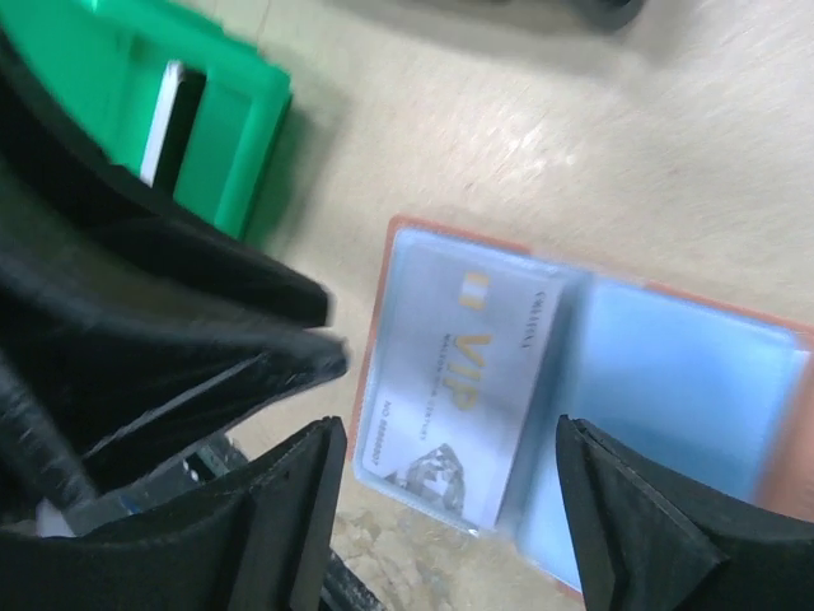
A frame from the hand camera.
How far forward along the tool axis does the green plastic bin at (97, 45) sit relative to the gripper's fingertips?
1. 0.095 m
2. 0.235 m
3. 0.150 m
2. 0.235 m
Would the gripper have to move left or right to meet the green plastic bin?
1. left
2. right
1. left
